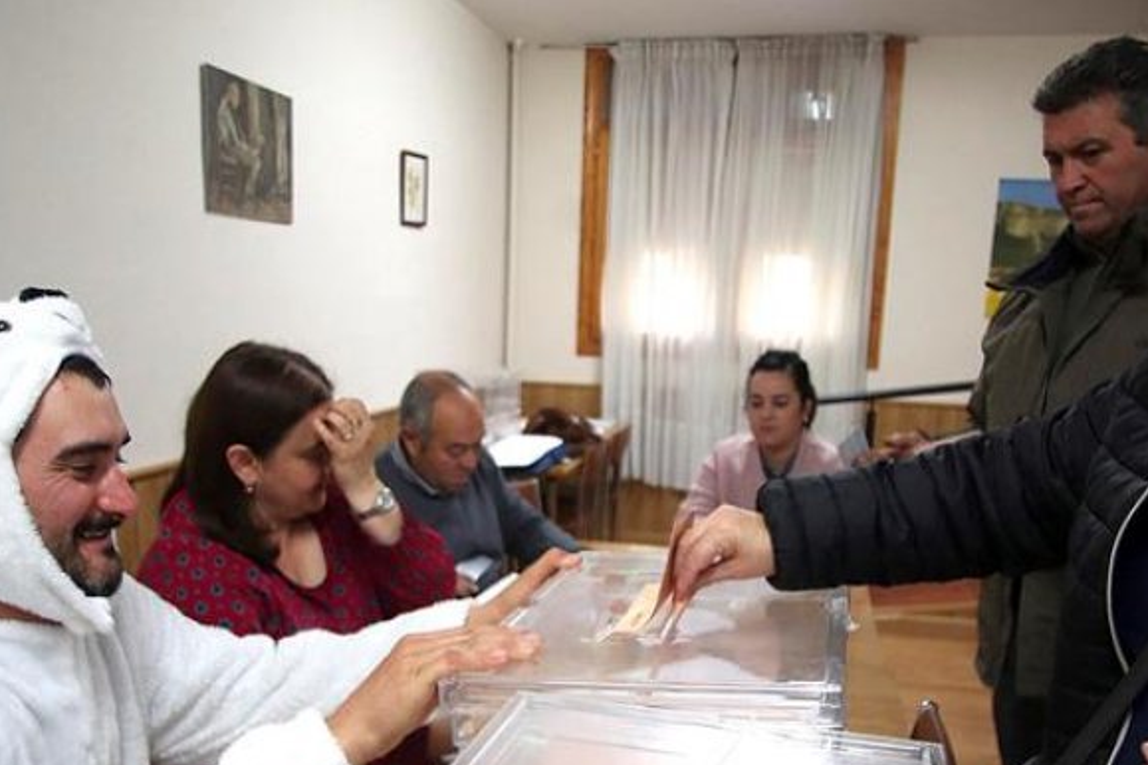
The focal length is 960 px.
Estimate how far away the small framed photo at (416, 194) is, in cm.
417.6
